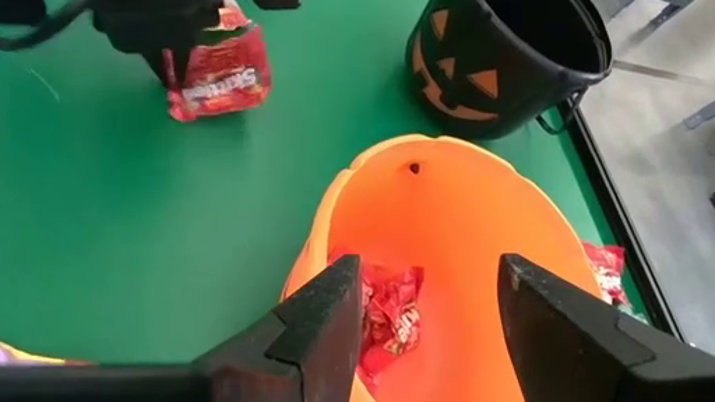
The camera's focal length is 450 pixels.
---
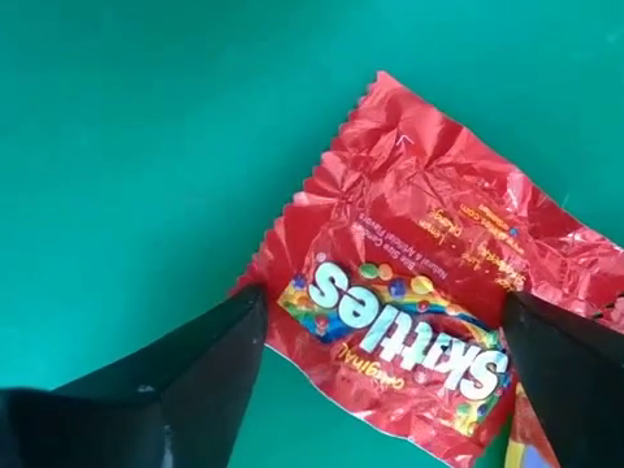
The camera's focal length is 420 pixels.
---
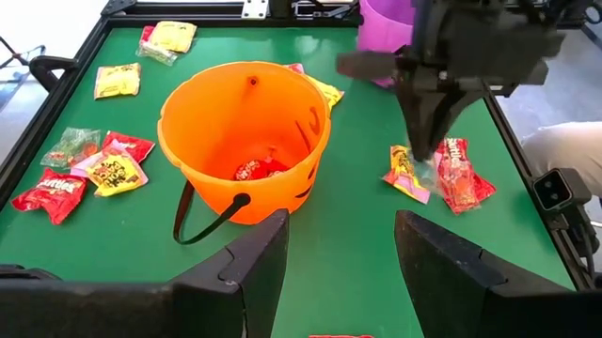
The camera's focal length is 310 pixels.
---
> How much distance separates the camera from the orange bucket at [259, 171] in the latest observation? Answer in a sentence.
I'd estimate 0.402 m.
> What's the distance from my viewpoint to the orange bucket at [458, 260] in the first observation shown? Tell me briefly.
Roughly 0.320 m.
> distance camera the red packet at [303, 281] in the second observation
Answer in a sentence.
It's about 0.101 m away.
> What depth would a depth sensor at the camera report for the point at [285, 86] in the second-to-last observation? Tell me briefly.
0.097 m, roughly.
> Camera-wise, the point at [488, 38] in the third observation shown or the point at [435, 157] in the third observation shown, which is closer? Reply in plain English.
Should be the point at [488, 38] in the third observation shown.
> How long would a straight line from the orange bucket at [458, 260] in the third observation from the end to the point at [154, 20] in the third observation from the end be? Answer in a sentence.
I'd say 0.240 m.
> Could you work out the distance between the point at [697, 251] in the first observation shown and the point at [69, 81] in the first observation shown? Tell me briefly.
Around 2.623 m.
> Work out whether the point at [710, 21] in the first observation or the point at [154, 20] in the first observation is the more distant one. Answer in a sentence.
The point at [710, 21] in the first observation is the more distant one.
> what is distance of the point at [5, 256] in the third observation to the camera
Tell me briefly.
Roughly 0.364 m.
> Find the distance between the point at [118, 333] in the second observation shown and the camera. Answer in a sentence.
I'd estimate 0.109 m.
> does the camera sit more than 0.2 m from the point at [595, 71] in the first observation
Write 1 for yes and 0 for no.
1
